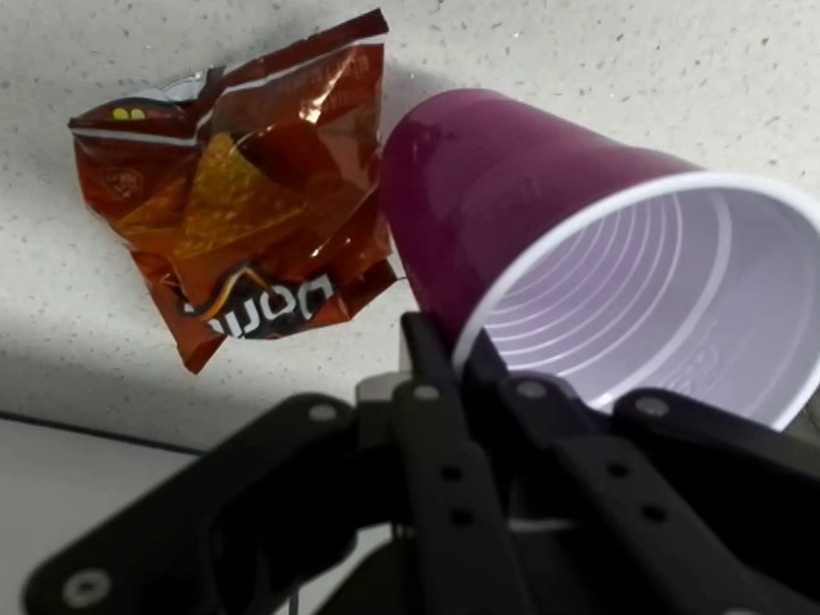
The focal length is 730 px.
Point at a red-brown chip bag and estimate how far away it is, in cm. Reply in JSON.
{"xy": [226, 158], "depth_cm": 23.7}
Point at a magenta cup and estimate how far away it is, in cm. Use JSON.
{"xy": [645, 271], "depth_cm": 19.7}
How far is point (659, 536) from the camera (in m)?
0.085
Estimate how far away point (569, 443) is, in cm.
10.4
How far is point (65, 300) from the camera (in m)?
0.359
